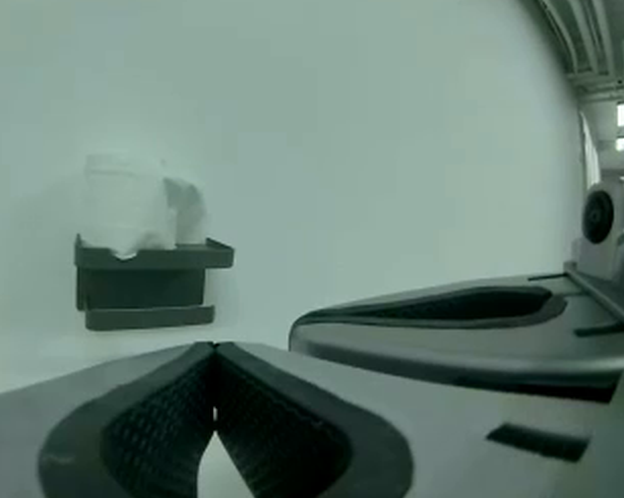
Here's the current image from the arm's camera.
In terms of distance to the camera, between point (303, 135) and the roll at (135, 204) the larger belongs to point (303, 135).
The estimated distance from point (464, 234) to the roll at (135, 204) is 91.0 cm.
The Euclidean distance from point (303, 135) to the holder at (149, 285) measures 34.0 cm.
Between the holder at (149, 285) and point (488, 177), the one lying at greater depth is point (488, 177).
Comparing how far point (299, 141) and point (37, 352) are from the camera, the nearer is point (37, 352).
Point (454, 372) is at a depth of 8.7 cm.
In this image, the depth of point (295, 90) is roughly 47.5 cm.
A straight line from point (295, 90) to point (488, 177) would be 83.1 cm long.
